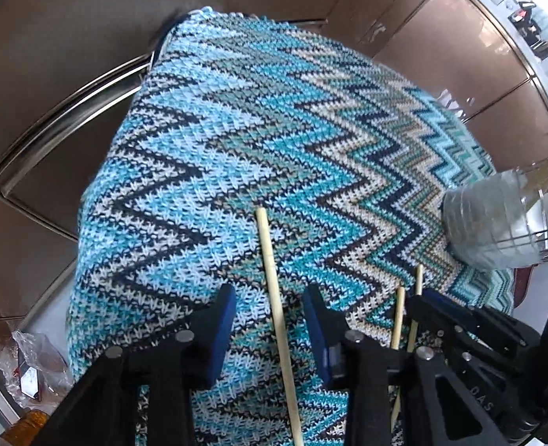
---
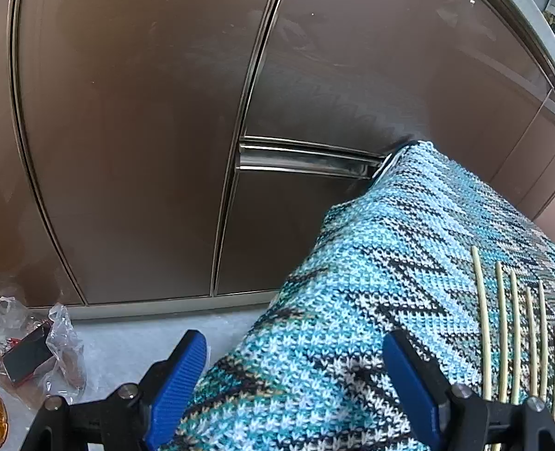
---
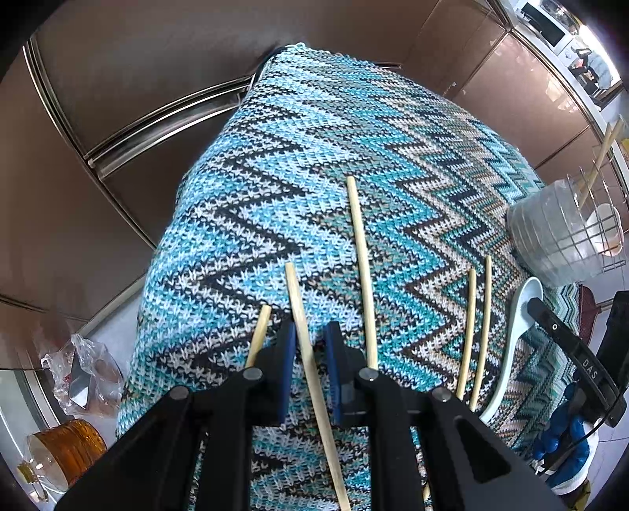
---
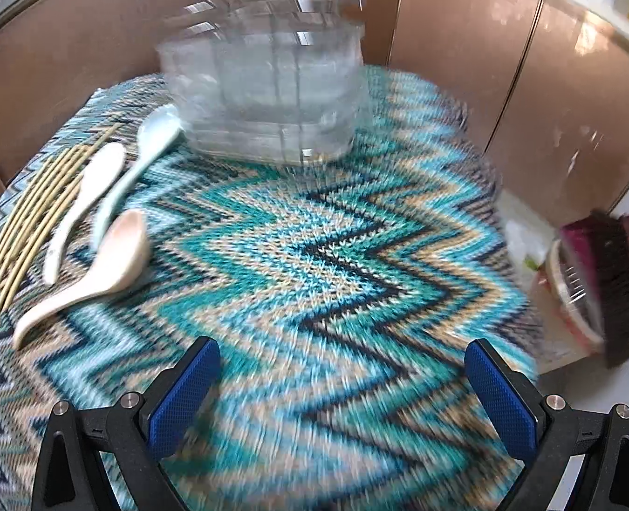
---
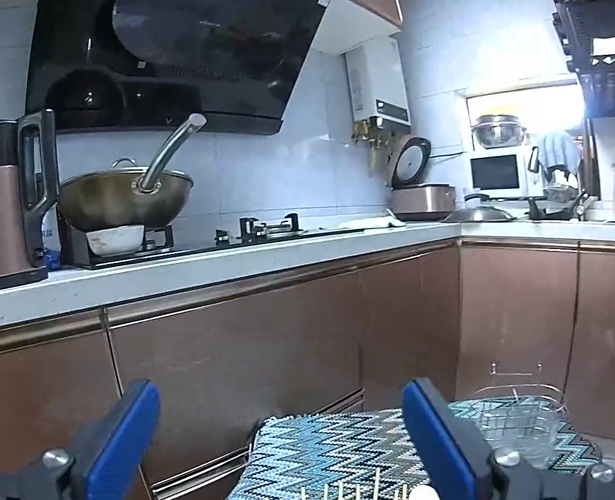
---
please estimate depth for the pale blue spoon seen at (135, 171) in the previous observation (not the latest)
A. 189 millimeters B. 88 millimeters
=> A
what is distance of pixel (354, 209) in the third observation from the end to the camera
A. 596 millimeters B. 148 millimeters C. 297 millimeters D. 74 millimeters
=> B
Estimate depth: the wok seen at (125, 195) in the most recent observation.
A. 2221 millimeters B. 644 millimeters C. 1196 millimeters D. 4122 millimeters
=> B
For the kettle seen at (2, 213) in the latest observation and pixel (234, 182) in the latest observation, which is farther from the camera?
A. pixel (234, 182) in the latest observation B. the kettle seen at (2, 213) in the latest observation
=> A
